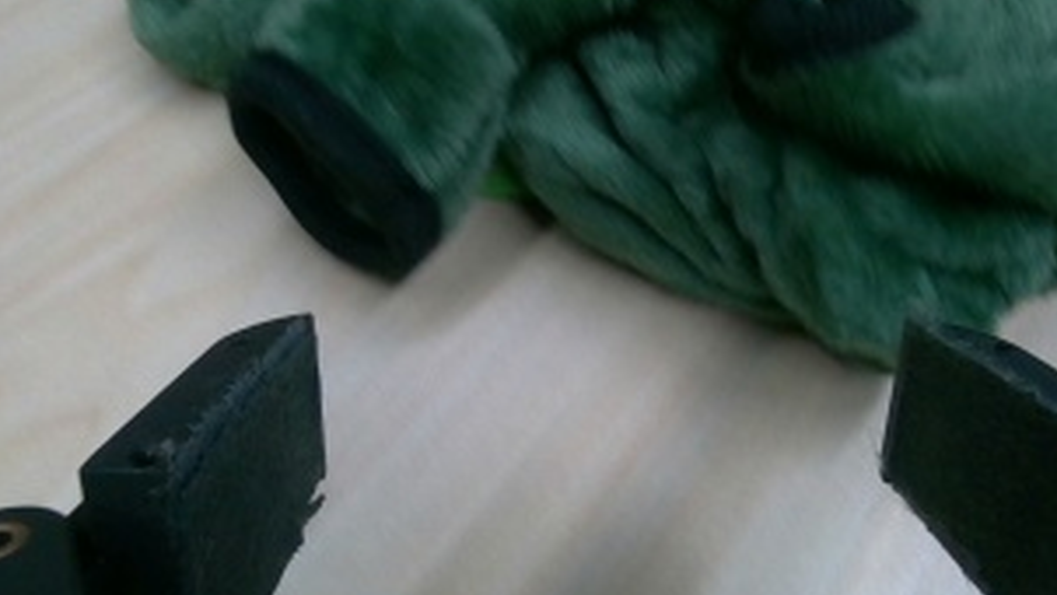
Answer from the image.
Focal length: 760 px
What sign is the black cuff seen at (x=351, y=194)'s horizontal offset from centre if leftward counts as positive, negative or positive?
positive
Where would you grab the green plush garment seen at (x=813, y=103), its right or left side, to pull it in toward the middle of the image?
left
Which side of the black cuff would you tap to send it toward the middle of the picture, left or right?
left
